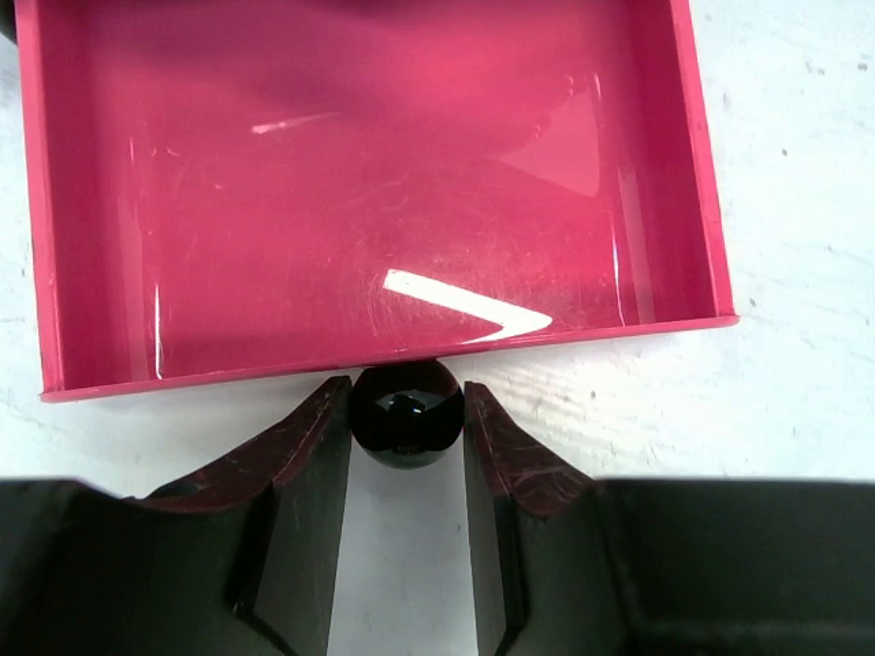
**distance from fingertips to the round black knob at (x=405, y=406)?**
2.2 centimeters from the fingertips.

